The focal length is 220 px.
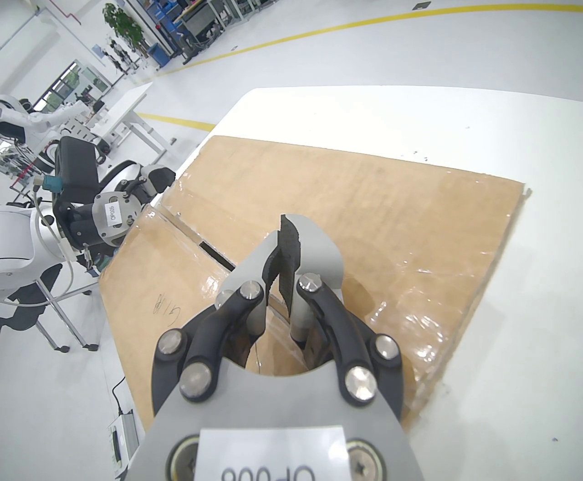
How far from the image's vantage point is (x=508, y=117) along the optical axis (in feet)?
0.881

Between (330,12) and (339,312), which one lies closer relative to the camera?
(339,312)

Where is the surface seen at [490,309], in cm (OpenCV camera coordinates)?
(20.4, 7.5, 19.8)

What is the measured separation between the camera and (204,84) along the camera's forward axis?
2.993m

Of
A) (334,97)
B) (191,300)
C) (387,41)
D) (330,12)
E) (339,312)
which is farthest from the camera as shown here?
(330,12)

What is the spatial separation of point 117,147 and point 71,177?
4.450m

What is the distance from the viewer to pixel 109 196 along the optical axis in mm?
301

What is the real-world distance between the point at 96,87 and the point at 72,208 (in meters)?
7.543

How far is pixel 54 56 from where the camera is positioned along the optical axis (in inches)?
179.22

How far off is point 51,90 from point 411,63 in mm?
7434

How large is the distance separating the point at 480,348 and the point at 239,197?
0.873ft

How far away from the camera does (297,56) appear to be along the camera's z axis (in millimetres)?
2020

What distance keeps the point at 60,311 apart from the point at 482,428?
1.819 metres

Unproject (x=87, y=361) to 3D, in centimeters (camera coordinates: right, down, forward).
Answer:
(-132.2, 87.2, 140.5)

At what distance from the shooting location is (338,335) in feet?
0.224

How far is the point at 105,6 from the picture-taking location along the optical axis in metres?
4.348

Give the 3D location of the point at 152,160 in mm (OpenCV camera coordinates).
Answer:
(-1499, -841, 2493)

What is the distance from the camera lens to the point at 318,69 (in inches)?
68.45

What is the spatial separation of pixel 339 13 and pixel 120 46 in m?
5.981

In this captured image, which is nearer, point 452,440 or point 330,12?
point 452,440

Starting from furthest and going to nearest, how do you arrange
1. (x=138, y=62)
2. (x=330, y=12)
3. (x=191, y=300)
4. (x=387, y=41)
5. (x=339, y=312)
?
1. (x=138, y=62)
2. (x=330, y=12)
3. (x=387, y=41)
4. (x=191, y=300)
5. (x=339, y=312)

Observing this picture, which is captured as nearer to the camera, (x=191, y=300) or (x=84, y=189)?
(x=191, y=300)

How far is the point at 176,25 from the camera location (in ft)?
13.815
